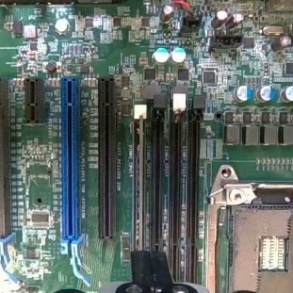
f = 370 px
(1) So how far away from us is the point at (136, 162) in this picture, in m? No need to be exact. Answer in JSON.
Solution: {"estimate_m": 0.21}
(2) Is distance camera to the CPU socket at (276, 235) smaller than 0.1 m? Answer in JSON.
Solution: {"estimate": false}
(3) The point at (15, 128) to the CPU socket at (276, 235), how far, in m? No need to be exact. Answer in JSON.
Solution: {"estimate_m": 0.16}
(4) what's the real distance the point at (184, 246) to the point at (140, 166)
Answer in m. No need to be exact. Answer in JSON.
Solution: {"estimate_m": 0.05}
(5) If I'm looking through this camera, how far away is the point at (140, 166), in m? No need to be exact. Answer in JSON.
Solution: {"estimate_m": 0.21}
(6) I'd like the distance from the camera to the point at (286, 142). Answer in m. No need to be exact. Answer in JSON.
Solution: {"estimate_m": 0.21}
